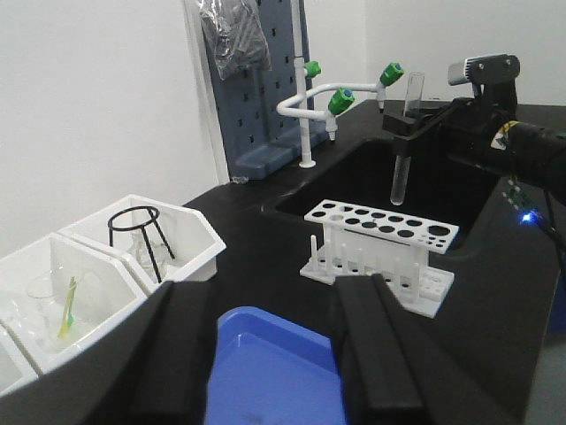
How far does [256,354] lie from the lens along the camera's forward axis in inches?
22.90

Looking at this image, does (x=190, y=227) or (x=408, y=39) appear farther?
(x=408, y=39)

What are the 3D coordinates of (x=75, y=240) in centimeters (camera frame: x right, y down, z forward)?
(-31.8, 7.2, 69.5)

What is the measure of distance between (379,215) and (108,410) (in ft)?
2.134

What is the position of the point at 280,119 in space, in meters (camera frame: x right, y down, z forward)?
(0.015, -0.215, 1.244)

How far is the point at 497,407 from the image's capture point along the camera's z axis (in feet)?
0.233

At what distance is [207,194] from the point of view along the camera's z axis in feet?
3.501

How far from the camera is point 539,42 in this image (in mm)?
1316

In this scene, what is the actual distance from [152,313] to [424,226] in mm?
603

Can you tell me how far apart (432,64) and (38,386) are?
5.414 feet

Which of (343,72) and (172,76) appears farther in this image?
(343,72)

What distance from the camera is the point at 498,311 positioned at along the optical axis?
2.006ft

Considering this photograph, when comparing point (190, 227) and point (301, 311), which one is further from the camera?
point (190, 227)

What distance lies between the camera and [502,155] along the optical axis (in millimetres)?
440

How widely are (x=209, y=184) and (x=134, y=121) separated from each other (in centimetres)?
26.5

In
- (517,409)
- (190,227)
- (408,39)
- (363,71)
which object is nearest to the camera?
(517,409)

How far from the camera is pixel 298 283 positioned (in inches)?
28.01

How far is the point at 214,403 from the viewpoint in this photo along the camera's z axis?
1.713ft

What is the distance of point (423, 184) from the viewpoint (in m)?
1.185

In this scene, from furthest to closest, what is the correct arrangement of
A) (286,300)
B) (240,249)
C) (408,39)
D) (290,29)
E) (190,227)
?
1. (408,39)
2. (290,29)
3. (240,249)
4. (190,227)
5. (286,300)

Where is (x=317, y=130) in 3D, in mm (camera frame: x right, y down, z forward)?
(125, -189, 1278)

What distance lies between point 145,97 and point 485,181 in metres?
0.822

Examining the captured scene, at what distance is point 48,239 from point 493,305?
694 mm
